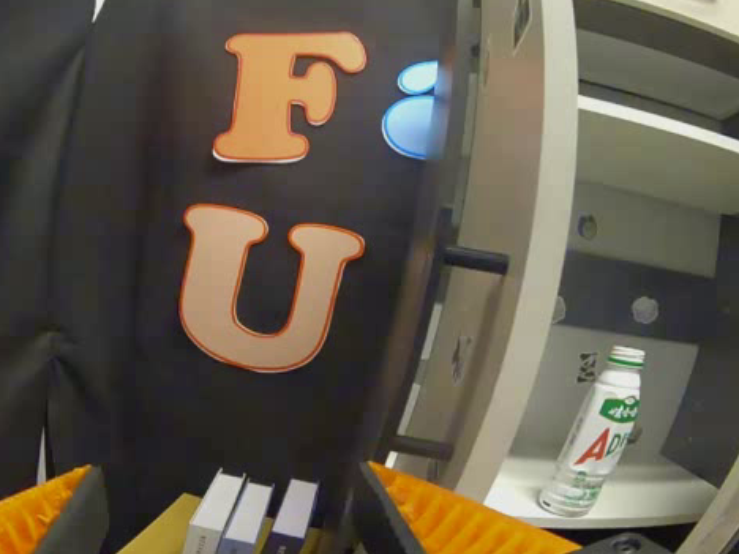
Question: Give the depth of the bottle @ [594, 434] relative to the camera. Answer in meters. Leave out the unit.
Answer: 0.45

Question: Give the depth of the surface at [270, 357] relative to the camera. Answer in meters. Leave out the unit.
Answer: 0.92

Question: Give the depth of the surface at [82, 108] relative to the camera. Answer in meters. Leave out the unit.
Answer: 0.85

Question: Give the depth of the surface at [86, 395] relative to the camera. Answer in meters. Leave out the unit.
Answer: 0.85

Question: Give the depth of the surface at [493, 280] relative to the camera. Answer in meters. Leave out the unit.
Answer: 0.25

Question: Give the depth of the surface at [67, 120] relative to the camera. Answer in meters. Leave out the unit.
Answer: 0.84

